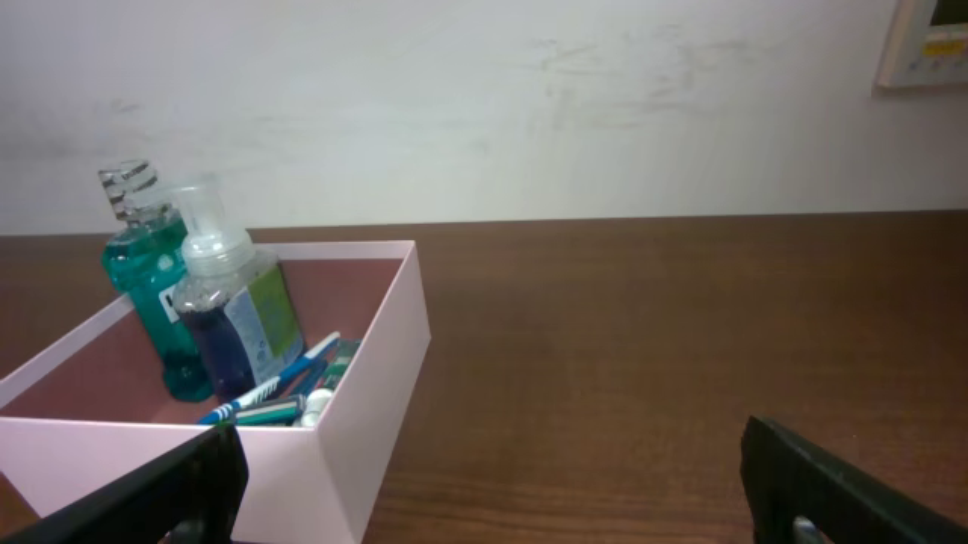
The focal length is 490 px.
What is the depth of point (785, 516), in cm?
8.1
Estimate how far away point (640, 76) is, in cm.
53.2
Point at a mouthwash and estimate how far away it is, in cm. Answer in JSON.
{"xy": [142, 262], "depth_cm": 31.8}
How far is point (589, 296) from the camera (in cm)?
45.8
